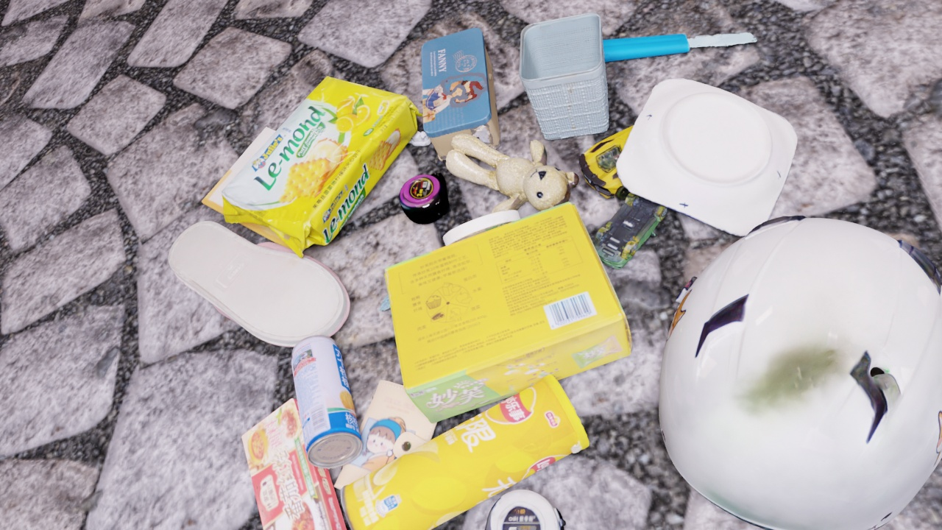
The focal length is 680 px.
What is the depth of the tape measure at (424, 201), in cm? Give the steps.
Edges: (424, 174), (424, 224)
True size ≈ 6.0 cm
Apparent size = 224 − 174 = 50 px
Depth = focal length × true size ÷ apparent size = 680 × 6.0 ÷ 50 = 81.6 cm
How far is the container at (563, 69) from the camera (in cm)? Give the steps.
Edges: (563, 17), (563, 138)
True size ≈ 13.9 cm
Apparent size = 138 − 17 = 121 px
Depth = focal length × true size ÷ apparent size = 680 × 13.9 ÷ 121 = 78.1 cm
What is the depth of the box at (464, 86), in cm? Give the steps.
Edges: (430, 40), (443, 159)
True size ≈ 15.3 cm
Apparent size = √((443 − 430)² + (159 − 40)²) = 120 px
Depth = focal length × true size ÷ apparent size = 680 × 15.3 ÷ 120 = 86.7 cm
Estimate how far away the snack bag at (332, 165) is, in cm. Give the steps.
Edges: (372, 88), (258, 234)
True size ≈ 22.9 cm
Apparent size = √((372 − 258)² + (234 − 88)²) = 185 px
Depth = focal length × true size ÷ apparent size = 680 × 22.9 ÷ 185 = 84.2 cm
